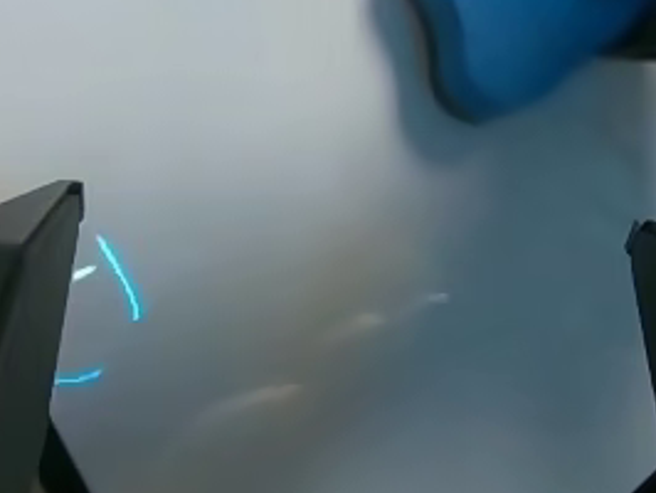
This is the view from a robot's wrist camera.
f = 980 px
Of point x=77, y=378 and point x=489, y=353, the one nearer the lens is point x=77, y=378.
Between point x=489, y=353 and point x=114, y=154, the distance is 8.9 centimeters.
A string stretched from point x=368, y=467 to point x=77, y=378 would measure 6.0 centimeters.
